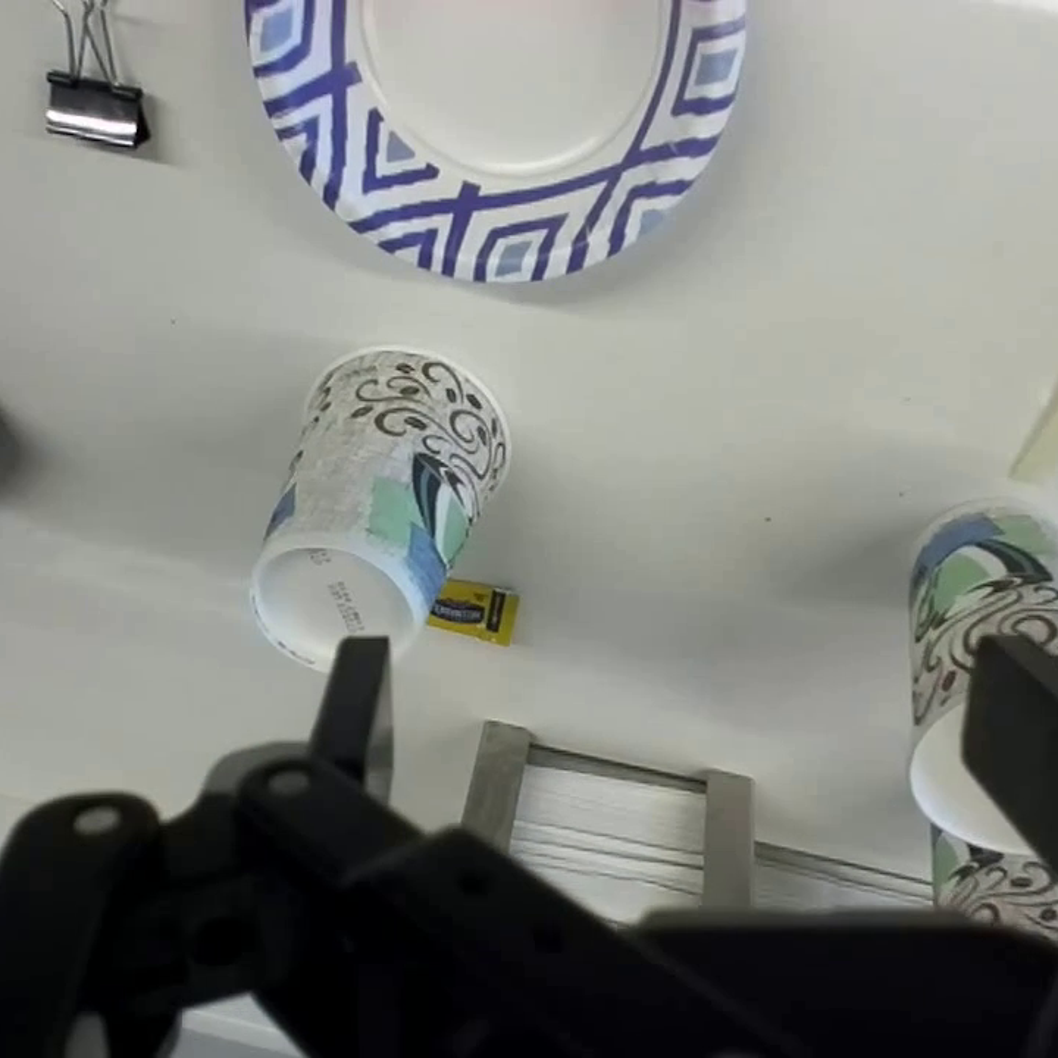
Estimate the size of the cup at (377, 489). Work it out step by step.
Real span ≈ 12.8 cm
Opposite edges: (289, 654), (447, 361)
Span in the image = √((447 - 289)² + (654 - 361)²) = 333 px
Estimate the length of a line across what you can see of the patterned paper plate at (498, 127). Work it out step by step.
Real span ≈ 13.7 cm
Opposite edges: (282, 141), (717, 141)
Span in the image = 717 - 282 = 435 px
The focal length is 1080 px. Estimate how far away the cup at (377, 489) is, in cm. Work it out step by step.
Distance = focal length · real span / span in the image = 1080 · 12.8 / 333 = 41.5 cm
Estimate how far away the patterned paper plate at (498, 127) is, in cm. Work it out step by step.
Distance = focal length · real span / span in the image = 1080 · 13.7 / 435 = 34.0 cm
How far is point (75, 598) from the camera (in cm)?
55.1
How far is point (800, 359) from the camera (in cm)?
39.9
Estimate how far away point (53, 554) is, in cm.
53.3
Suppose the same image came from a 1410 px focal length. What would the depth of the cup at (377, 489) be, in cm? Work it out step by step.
Distance = focal length · real span / span in the image = 1410 · 12.8 / 333 = 54.2 cm
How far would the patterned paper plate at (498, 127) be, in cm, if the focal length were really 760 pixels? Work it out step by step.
Distance = focal length · real span / span in the image = 760 · 13.7 / 435 = 23.9 cm
